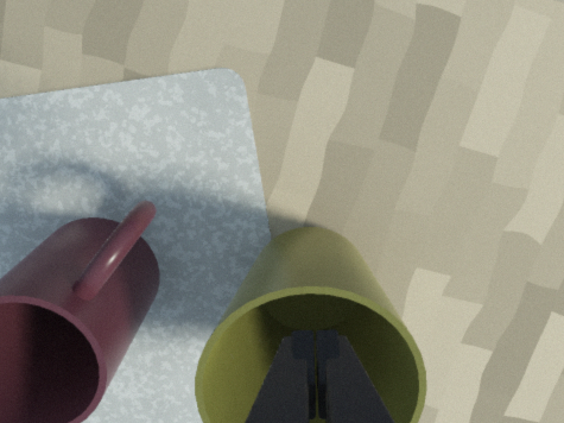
How much distance separates the camera from the mug at (39, 348)?
(A) 0.079 m
(B) 0.153 m
(C) 0.296 m
(D) 0.041 m

C

Estimate the distance between the camera and the cup at (267, 323).
(A) 0.537 m
(B) 0.108 m
(C) 0.185 m
(D) 0.315 m

D

If I'm looking through this camera, how far away is point (314, 273)?
(A) 0.111 m
(B) 0.026 m
(C) 0.054 m
(D) 0.228 m

D

Distance, the mug at (39, 348) to the cup at (267, 323)?
(A) 0.114 m
(B) 0.069 m
(C) 0.309 m
(D) 0.187 m

A

What's the length of the vector from point (314, 273) to point (114, 295)?
(A) 0.155 m
(B) 0.094 m

B

